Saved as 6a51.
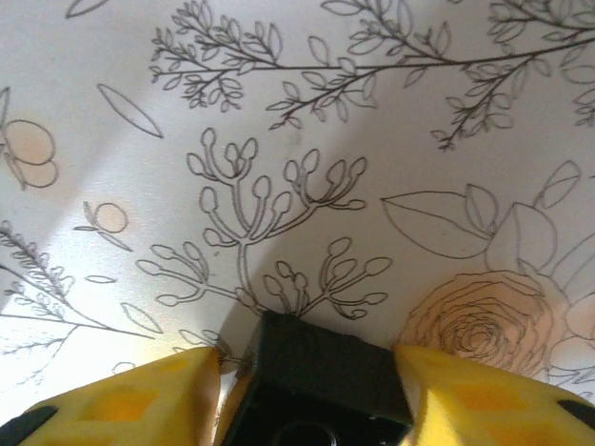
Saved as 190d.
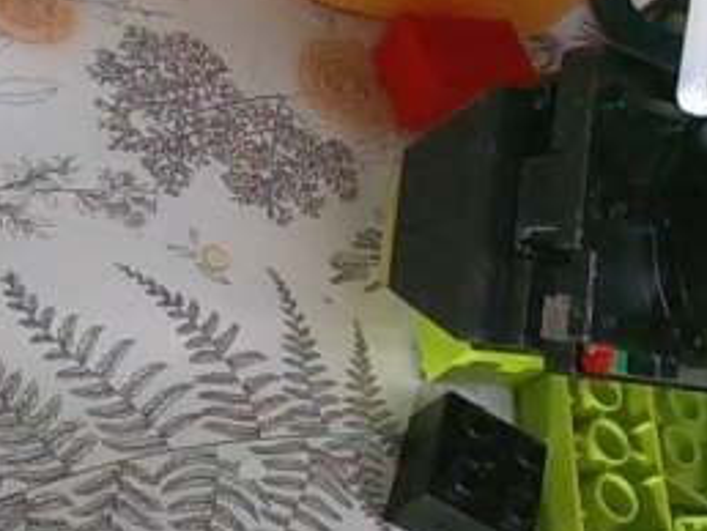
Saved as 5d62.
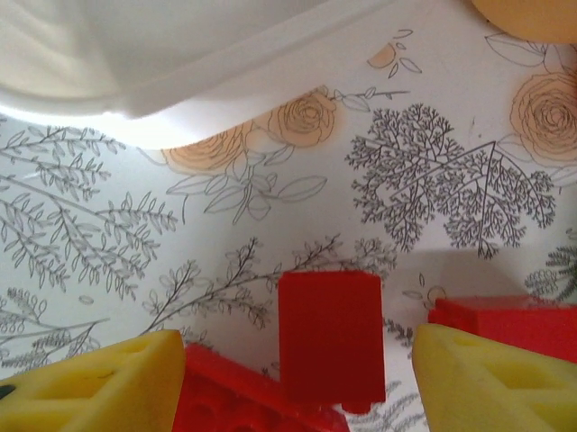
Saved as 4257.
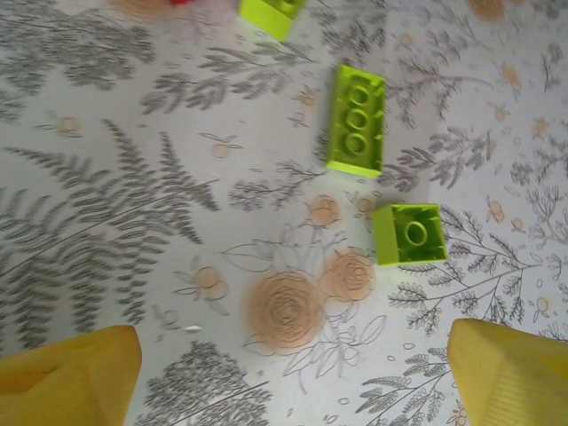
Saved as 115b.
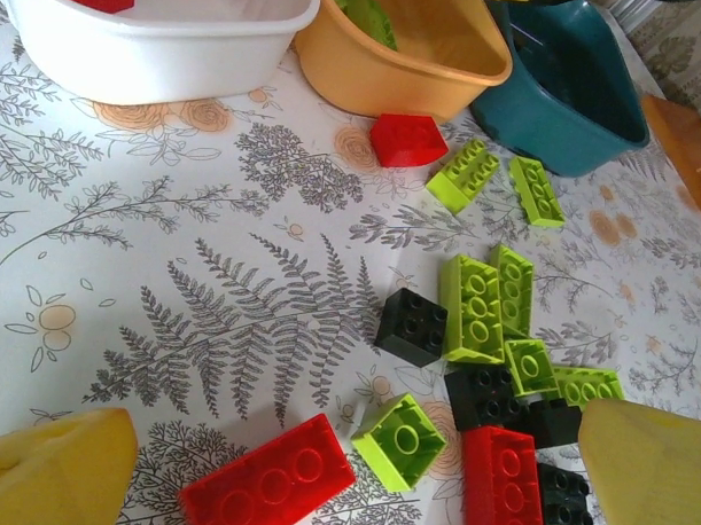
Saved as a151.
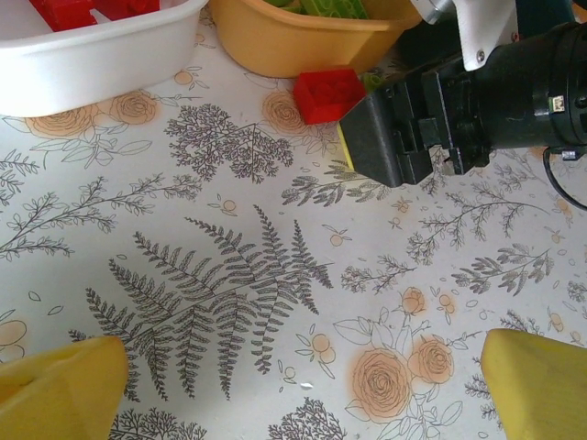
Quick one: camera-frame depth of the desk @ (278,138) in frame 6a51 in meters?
It's about 0.071 metres away.
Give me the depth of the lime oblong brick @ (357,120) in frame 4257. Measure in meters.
I'd say 0.205 metres.
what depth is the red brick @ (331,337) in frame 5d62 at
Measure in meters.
0.106 metres, roughly.
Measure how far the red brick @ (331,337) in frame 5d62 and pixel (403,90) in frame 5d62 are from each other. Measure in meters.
~0.104 metres
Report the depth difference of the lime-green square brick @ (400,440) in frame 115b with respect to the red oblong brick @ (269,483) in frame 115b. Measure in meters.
Approximately 0.039 metres.
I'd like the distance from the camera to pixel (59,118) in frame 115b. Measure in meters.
Depth: 0.225 metres.
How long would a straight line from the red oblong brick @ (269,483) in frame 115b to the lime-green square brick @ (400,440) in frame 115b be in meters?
About 0.068 metres, straight-line.
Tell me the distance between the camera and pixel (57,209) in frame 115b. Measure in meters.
Estimated at 0.205 metres.
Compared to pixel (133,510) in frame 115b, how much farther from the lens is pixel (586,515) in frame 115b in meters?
Depth difference is 0.070 metres.
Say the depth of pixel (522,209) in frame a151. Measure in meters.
About 0.307 metres from the camera.
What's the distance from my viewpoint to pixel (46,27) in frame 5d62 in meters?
Pixel (46,27) in frame 5d62 sits about 0.140 metres away.
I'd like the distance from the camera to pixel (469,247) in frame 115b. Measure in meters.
Estimated at 0.323 metres.
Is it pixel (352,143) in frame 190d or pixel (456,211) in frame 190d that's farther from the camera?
Pixel (352,143) in frame 190d is the farther one.
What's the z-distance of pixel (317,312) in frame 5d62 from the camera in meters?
It's 0.106 metres away.
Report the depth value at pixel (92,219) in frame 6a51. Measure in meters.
Approximately 0.078 metres.
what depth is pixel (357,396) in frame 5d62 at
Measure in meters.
Around 0.104 metres.
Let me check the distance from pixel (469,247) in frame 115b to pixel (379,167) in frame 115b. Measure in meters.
I get 0.086 metres.
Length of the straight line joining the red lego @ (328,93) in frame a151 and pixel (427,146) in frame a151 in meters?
~0.091 metres
